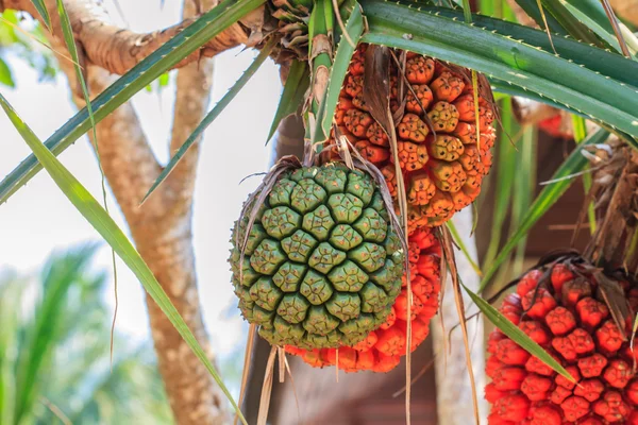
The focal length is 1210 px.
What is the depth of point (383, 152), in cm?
120.4
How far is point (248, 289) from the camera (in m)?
1.10
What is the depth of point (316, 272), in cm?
107.2
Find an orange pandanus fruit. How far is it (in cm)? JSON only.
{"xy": [424, 134], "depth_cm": 120.0}
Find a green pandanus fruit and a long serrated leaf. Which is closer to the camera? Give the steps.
Green pandanus fruit: at (319, 259), depth ~ 106.6 cm
Long serrated leaf: at (544, 201), depth ~ 153.8 cm
Depths: 106.6 < 153.8
Closer to the camera: green pandanus fruit
